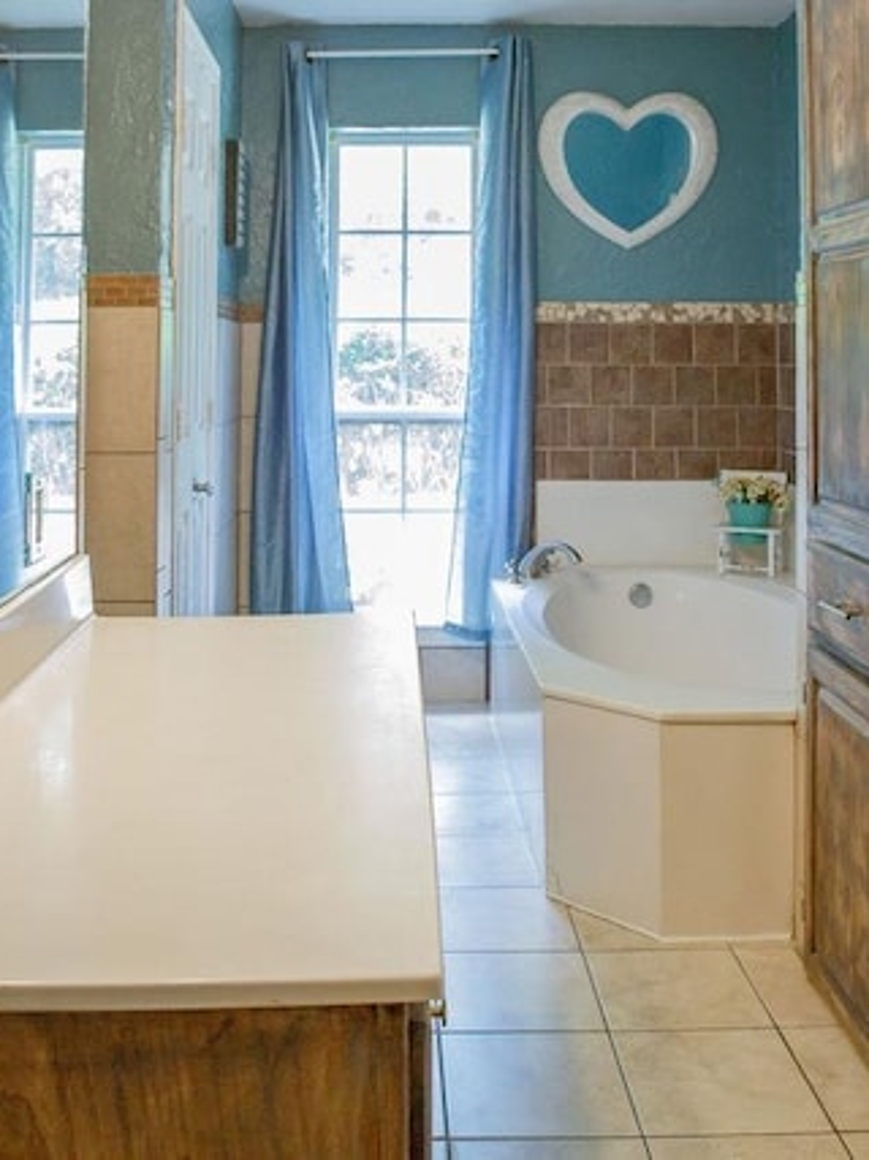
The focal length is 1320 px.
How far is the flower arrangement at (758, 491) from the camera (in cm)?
476.6
